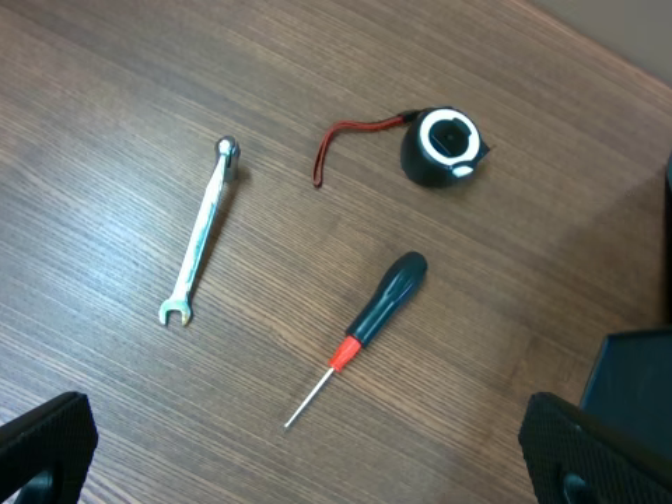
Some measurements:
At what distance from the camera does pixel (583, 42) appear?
426 millimetres
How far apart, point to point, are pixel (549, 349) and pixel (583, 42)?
286 millimetres
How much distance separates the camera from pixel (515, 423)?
316 millimetres
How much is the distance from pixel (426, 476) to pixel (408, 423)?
34 millimetres
